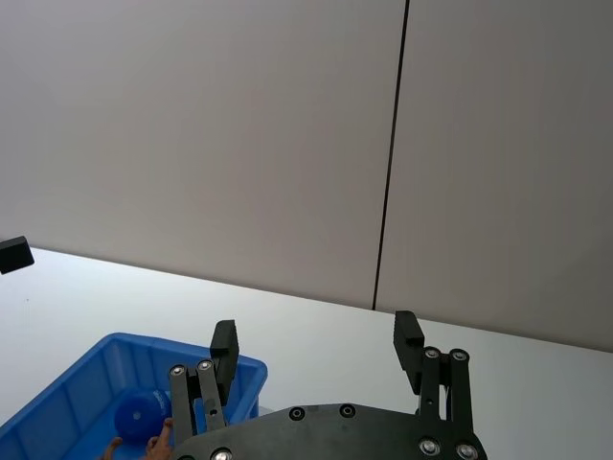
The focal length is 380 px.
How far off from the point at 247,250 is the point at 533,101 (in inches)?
17.03

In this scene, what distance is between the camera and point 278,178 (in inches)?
21.41

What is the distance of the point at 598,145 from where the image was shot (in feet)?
1.342

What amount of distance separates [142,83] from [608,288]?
0.683 metres

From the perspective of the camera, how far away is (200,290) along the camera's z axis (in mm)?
605

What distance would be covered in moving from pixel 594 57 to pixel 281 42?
0.341 meters

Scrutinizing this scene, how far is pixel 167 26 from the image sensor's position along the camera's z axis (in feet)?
1.654

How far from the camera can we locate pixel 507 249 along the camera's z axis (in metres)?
0.485

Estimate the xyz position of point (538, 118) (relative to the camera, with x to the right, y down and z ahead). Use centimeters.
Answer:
(26.2, -12.5, 41.7)

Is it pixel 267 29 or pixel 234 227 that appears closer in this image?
pixel 267 29

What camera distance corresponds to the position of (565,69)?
39.2cm

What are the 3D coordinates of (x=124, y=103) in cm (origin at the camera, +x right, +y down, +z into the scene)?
(-27.1, -19.2, 56.8)

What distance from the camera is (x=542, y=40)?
0.389m

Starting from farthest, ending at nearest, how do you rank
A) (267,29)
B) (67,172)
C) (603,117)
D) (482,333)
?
(67,172)
(482,333)
(267,29)
(603,117)

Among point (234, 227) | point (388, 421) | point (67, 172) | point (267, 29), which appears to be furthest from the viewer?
point (67, 172)

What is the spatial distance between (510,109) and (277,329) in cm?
39.7

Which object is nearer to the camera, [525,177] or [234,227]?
[525,177]

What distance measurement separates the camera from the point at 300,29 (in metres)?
0.457

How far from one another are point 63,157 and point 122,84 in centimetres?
18.1

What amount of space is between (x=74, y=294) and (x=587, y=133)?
724 millimetres

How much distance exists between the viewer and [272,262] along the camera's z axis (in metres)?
0.603

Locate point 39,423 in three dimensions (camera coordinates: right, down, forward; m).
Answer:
(-0.222, 0.162, 0.314)
